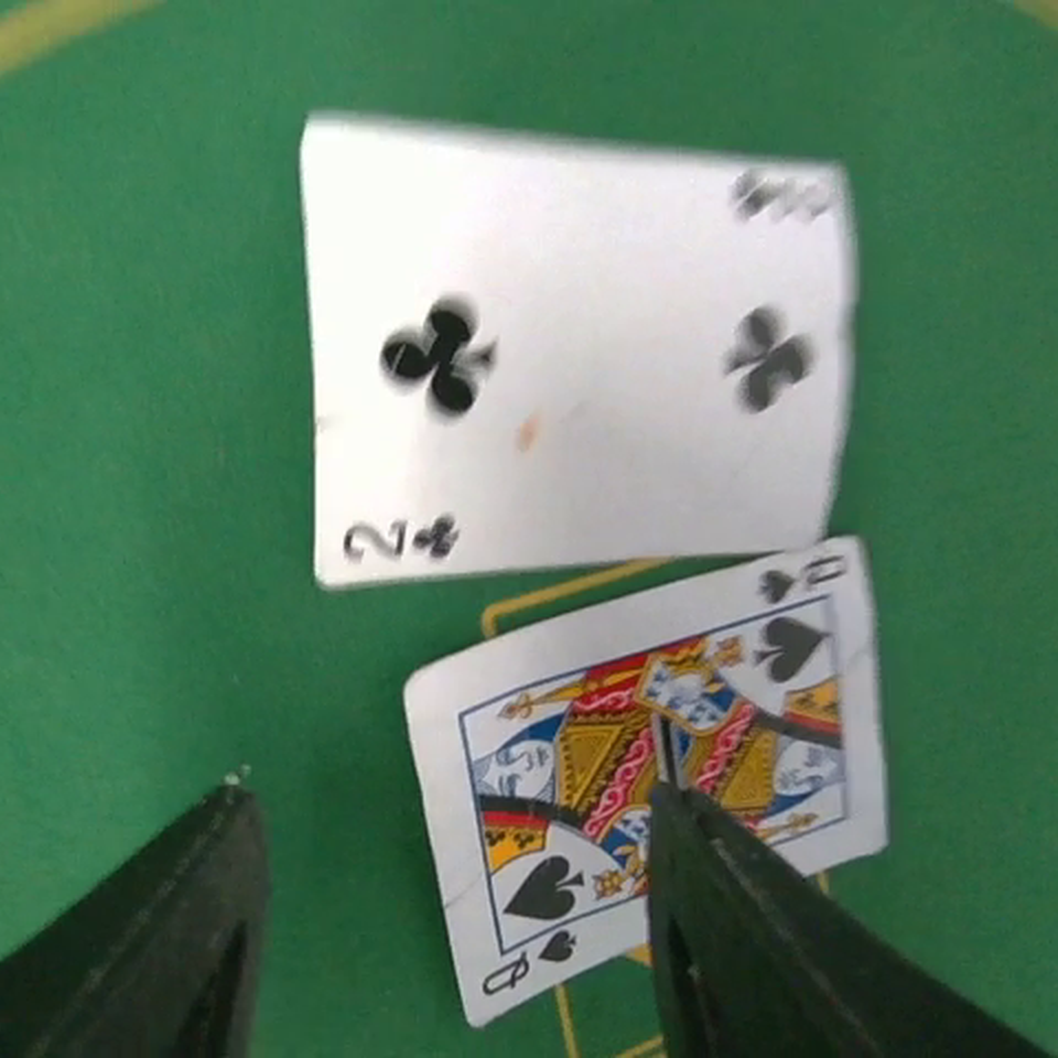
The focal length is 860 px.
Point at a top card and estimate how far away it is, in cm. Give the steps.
Pixel: (585, 342)
Opposite edges: (575, 144), (590, 560)
Size in pixels = sqrt((590 - 575)^2 + (560 - 144)^2) = 416 px
Actual size: about 6.0 cm
Distance = focal length * actual size / size in pixels = 860 * 6.0 / 416 = 12.4 cm
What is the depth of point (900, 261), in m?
0.142
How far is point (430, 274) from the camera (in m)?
0.116
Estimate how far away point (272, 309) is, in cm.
11.1
